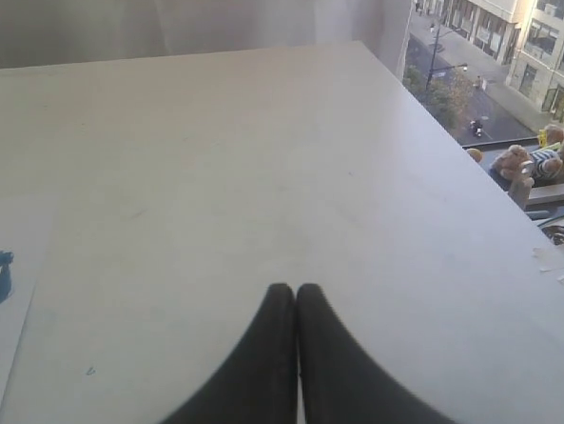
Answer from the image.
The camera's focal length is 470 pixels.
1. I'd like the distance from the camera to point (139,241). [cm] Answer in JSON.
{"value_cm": 37.5}
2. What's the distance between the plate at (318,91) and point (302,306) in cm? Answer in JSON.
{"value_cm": null}
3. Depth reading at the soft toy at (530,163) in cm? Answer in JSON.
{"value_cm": 130.8}
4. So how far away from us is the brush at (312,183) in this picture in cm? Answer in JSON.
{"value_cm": null}
